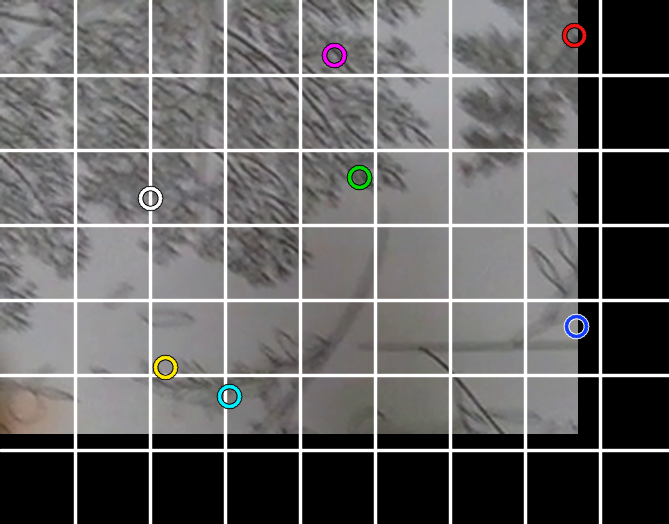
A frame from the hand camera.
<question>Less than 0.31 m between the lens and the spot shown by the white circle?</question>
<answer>Yes</answer>
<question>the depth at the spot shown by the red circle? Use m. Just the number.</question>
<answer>0.139</answer>
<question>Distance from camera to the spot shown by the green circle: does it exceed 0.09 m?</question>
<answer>Yes</answer>
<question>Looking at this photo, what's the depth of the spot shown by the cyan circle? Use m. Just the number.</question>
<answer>0.152</answer>
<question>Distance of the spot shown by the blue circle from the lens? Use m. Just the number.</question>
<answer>0.141</answer>
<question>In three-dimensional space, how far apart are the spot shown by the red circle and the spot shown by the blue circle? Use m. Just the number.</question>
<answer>0.045</answer>
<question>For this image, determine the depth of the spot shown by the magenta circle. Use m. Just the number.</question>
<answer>0.146</answer>
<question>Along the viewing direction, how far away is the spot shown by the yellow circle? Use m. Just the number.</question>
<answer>0.154</answer>
